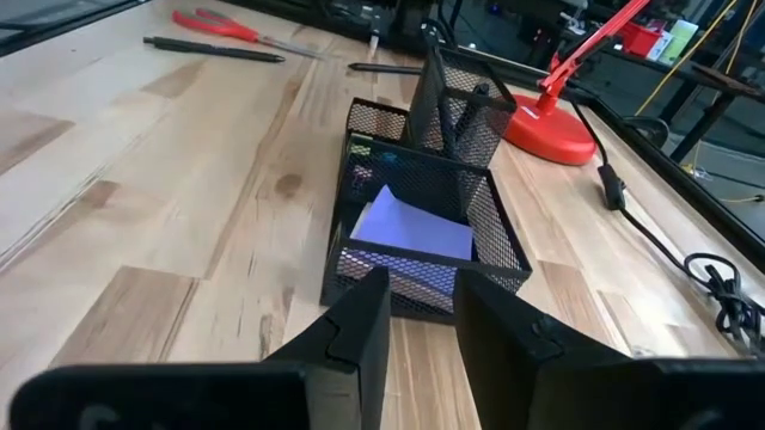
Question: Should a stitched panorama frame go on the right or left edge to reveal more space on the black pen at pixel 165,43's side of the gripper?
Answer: left

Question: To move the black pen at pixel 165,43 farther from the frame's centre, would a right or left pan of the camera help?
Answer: right

